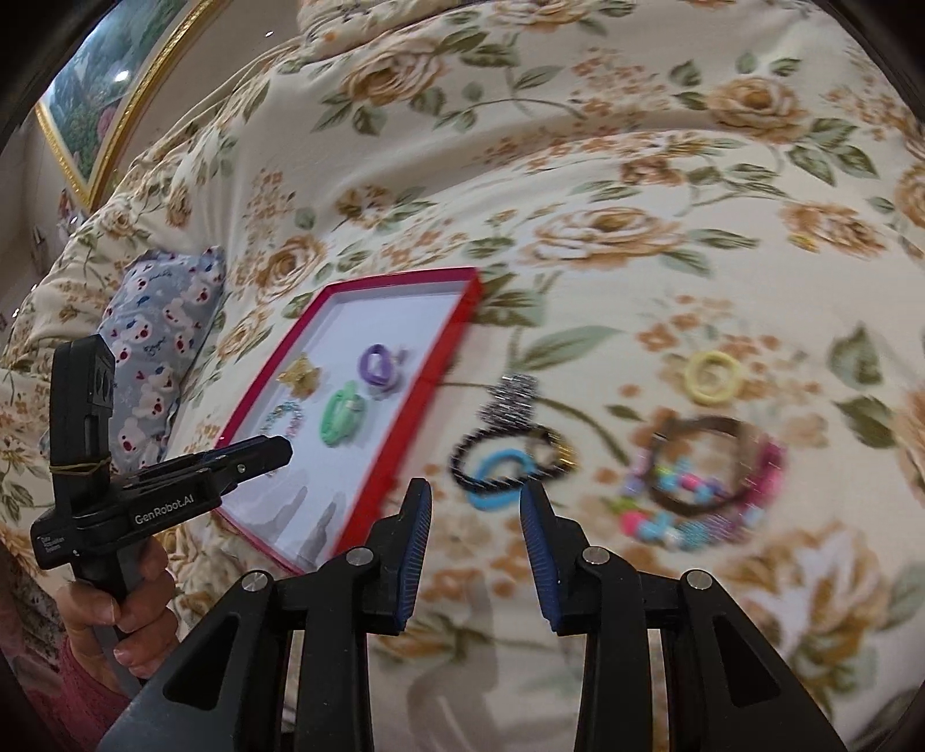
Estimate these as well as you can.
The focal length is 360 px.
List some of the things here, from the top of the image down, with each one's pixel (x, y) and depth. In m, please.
yellow ring: [695, 365], 0.191 m
purple watch: [378, 367], 0.301 m
gold hair clip: [303, 379], 0.326 m
colorful beaded bracelet: [292, 408], 0.327 m
brown bracelet: [750, 441], 0.148 m
black braided bracelet: [564, 462], 0.191 m
red-rimmed white tray: [326, 502], 0.244 m
blue rubber bracelet: [493, 502], 0.191 m
colorful beaded bracelet: [697, 513], 0.137 m

